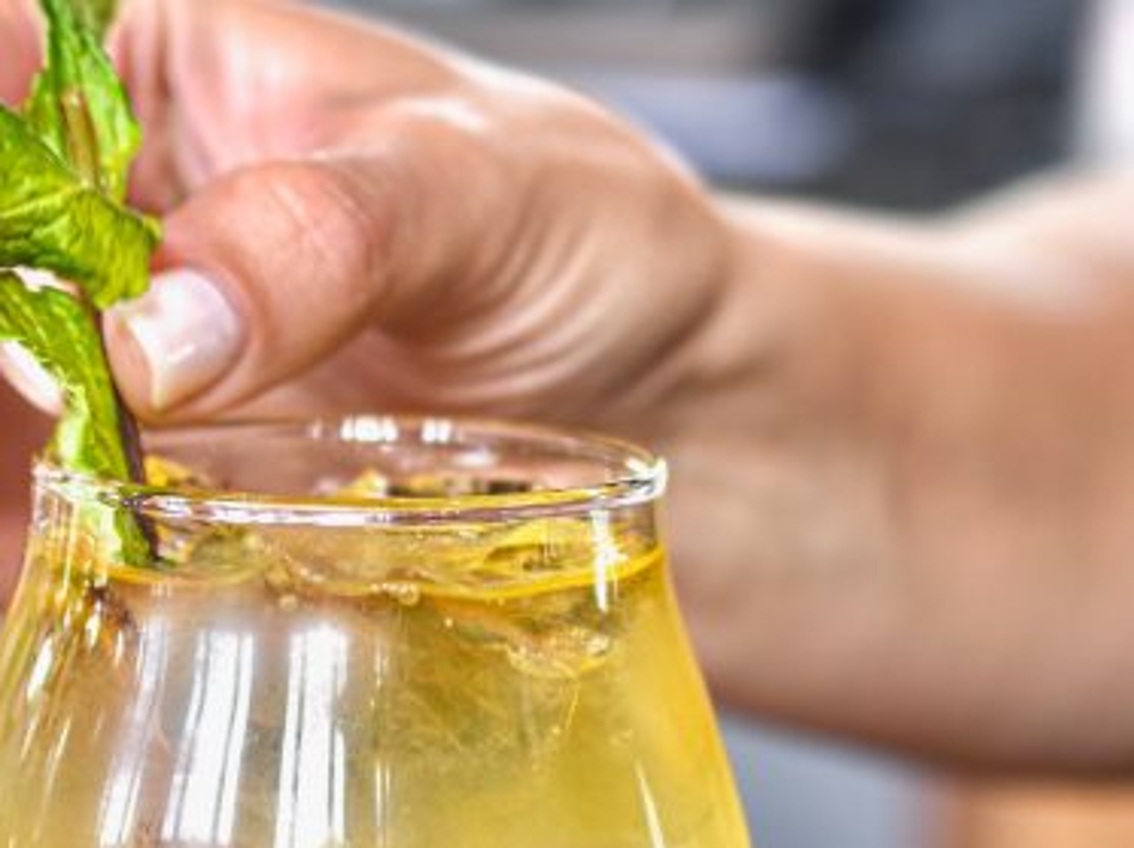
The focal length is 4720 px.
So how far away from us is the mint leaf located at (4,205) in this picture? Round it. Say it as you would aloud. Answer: Nineteen inches.
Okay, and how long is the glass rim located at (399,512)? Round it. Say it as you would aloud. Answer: Three inches.
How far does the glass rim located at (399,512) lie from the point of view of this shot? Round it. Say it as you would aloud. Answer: Twenty inches.
